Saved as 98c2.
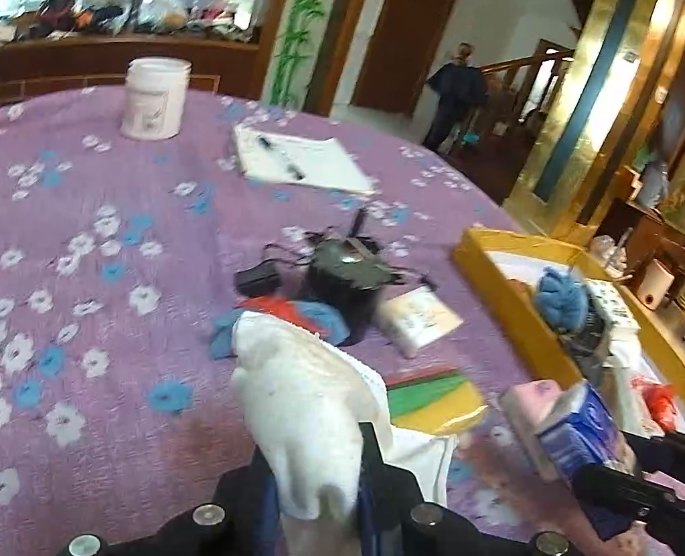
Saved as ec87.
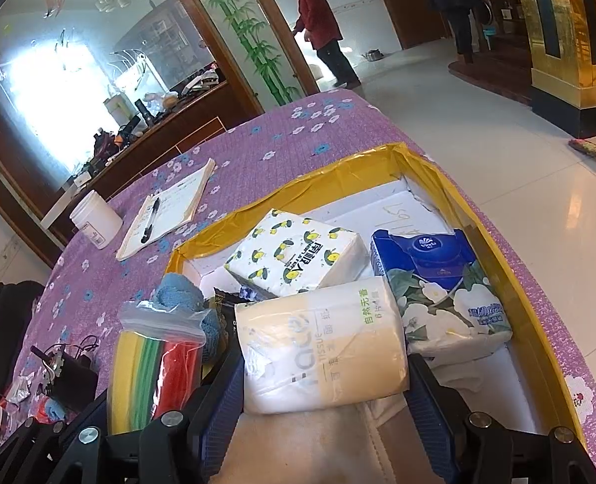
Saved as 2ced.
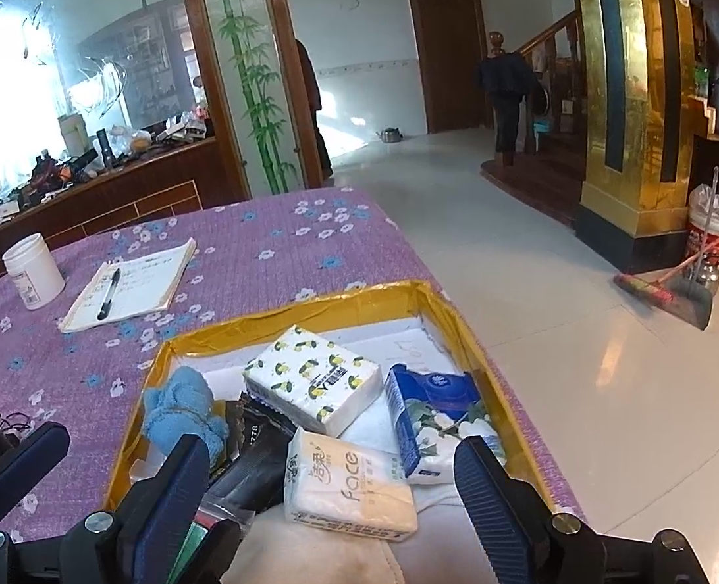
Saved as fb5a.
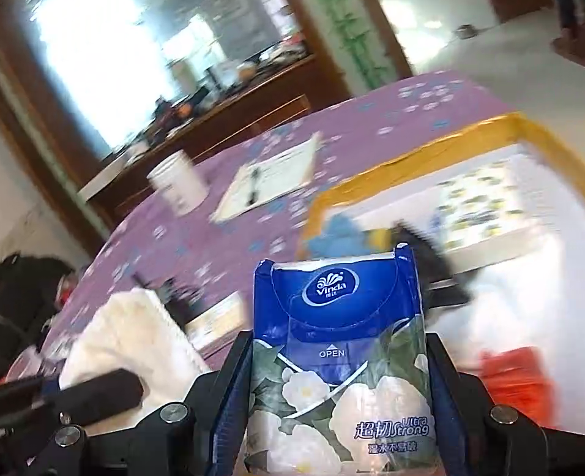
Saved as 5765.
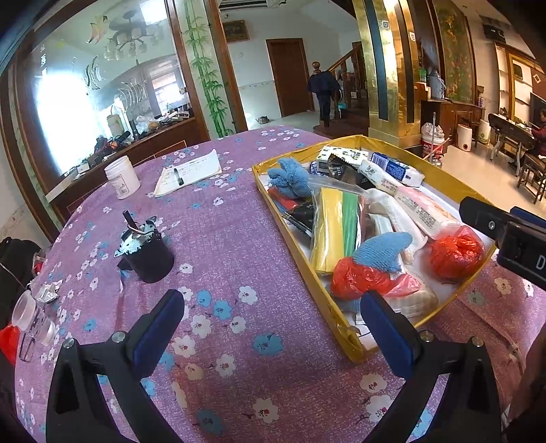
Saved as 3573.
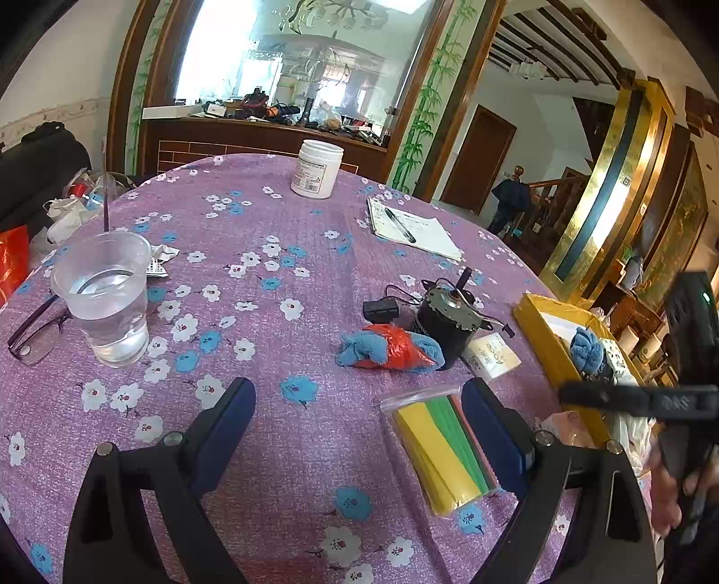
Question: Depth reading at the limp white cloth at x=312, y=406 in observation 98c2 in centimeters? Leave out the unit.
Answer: 9.5

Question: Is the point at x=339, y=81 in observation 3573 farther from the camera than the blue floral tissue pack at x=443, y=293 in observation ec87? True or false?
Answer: True.

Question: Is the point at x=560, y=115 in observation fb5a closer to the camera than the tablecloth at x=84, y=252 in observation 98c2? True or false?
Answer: False.

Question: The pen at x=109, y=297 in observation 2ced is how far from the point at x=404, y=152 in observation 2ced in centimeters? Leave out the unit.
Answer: 384.3

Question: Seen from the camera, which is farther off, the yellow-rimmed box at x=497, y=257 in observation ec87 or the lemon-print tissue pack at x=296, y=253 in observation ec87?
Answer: lemon-print tissue pack

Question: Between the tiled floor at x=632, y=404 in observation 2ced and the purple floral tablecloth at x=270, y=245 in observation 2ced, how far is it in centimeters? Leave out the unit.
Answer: 123.3

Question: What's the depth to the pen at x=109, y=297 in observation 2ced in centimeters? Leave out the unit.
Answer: 48.5

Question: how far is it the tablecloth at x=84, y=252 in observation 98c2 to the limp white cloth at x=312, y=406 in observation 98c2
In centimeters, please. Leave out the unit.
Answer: 27.8

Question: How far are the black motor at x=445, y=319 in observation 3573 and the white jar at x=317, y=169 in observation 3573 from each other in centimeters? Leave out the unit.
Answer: 39.7

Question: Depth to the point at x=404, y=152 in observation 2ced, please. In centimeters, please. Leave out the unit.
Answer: 395.7

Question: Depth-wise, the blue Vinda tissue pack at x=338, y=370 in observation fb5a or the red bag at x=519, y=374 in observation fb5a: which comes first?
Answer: blue Vinda tissue pack

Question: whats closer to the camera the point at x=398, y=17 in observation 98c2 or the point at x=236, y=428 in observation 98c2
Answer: point at x=236, y=428 in observation 98c2

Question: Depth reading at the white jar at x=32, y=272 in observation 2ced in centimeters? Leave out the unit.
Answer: 49.1

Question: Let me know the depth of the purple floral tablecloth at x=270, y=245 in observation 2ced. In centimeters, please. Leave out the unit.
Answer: 55.0

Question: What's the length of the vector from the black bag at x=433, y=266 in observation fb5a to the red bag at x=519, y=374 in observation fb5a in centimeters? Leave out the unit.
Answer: 9.6

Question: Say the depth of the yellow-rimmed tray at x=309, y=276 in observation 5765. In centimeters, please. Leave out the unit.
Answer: 16.5

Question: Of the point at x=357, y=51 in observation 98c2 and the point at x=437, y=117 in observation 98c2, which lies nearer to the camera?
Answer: point at x=437, y=117 in observation 98c2

